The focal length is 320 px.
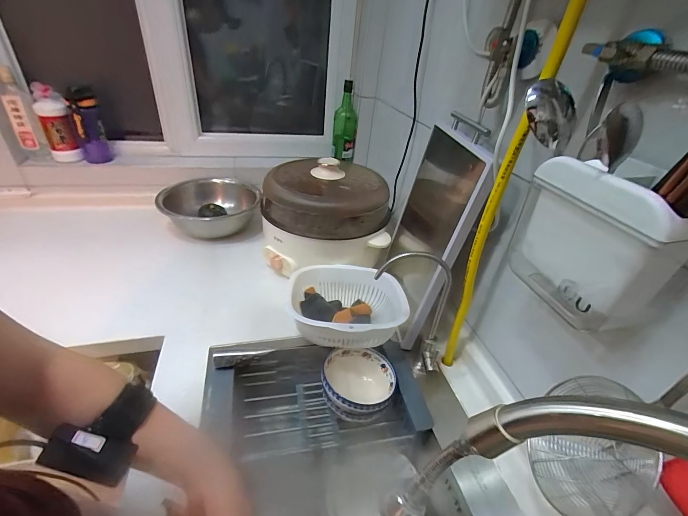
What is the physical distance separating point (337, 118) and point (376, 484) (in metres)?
1.028

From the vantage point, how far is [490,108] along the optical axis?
51.4cm

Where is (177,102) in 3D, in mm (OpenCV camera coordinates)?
(-525, -491, 1025)

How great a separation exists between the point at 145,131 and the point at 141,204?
0.789 feet

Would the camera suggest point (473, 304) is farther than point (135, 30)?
No

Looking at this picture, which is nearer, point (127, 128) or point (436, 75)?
point (436, 75)

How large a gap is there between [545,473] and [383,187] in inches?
25.52

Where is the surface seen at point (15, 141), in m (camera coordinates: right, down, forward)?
(-0.914, -0.324, 0.901)

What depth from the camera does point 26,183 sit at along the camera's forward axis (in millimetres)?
955

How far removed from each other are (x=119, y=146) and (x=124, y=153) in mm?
22

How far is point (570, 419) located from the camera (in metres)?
0.201

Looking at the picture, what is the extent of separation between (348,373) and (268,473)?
22.4 cm

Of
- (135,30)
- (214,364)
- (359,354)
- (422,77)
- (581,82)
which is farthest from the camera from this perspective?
(135,30)

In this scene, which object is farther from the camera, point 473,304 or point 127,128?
point 127,128

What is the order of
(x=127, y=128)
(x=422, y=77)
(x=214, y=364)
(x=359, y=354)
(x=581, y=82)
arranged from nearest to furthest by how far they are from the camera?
(x=581, y=82)
(x=214, y=364)
(x=359, y=354)
(x=422, y=77)
(x=127, y=128)

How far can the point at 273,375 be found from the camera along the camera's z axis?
0.690 meters

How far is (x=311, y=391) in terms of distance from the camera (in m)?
0.672

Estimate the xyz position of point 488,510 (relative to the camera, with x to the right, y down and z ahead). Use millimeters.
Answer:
(221, 386, 495)

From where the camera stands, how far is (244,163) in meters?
1.135

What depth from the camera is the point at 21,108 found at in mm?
866

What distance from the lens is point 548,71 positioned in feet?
1.180

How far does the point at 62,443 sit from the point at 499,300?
617mm

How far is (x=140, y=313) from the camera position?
0.826m
